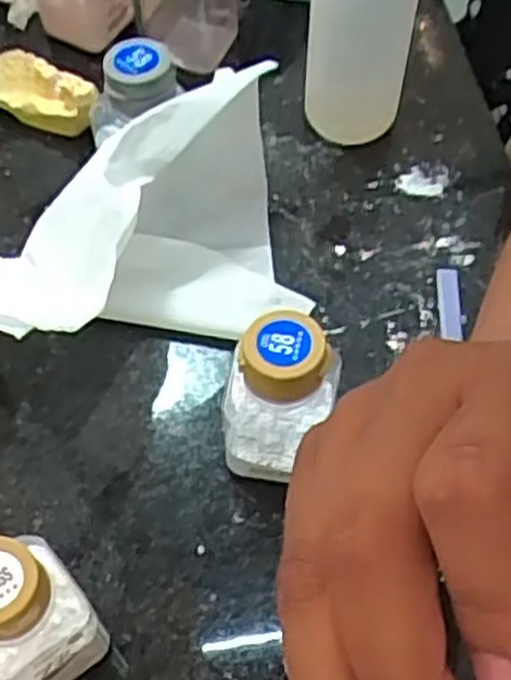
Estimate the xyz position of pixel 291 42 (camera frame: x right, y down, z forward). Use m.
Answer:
(0.020, -0.162, 0.506)

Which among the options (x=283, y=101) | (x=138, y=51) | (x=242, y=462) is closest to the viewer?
(x=242, y=462)

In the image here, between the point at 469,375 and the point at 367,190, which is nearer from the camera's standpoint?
the point at 469,375

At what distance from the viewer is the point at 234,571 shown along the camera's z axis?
31.2 centimetres

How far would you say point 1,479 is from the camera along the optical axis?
1.099 ft

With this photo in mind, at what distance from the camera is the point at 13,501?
329mm

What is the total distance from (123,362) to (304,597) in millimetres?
224

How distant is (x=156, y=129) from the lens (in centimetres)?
36.3

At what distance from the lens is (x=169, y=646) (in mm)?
293

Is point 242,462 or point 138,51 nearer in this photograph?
point 242,462

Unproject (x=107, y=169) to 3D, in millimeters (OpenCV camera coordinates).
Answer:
(-59, -65, 348)

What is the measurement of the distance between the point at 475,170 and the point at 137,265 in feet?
0.58

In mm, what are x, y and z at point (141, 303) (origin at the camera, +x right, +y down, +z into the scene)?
(-51, -15, 376)

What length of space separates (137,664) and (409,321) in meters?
0.19

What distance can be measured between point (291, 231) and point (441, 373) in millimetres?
248

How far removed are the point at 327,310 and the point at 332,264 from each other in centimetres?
2.8

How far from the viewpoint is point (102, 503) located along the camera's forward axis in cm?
32.6

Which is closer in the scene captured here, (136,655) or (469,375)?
(469,375)

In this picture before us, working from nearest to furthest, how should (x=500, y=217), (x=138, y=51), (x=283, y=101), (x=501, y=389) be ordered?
(x=501, y=389) → (x=138, y=51) → (x=500, y=217) → (x=283, y=101)

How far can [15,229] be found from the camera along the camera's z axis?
0.41m

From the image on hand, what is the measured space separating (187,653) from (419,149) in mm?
278

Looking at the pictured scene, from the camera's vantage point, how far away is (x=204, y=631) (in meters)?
0.30

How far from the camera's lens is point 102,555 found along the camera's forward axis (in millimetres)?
314
